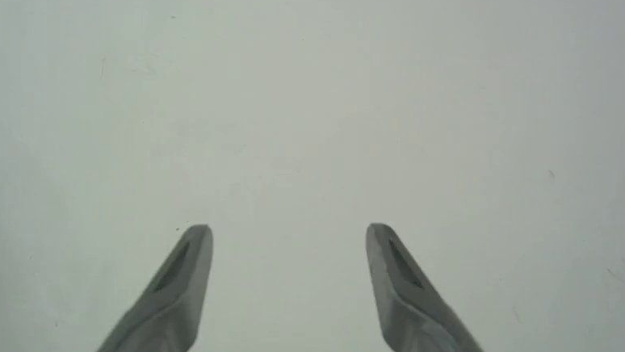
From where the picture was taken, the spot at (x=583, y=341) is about 22in away.
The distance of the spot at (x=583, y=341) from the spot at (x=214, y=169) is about 26in.
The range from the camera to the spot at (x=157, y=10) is 32in.
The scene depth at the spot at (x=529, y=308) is 23in.
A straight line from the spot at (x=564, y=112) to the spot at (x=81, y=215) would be 38in long.
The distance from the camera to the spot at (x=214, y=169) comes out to 30in.
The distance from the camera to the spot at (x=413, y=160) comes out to 25in.
